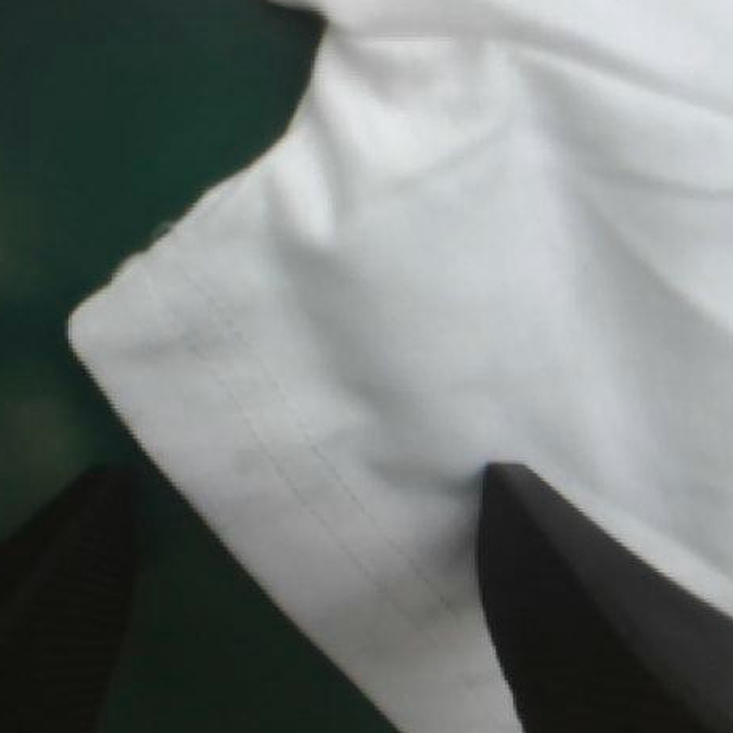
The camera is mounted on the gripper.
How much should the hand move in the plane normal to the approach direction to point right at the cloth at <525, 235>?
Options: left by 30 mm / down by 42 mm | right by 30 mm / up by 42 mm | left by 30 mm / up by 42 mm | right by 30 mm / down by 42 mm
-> right by 30 mm / up by 42 mm
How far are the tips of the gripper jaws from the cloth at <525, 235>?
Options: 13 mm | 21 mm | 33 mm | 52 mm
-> 52 mm
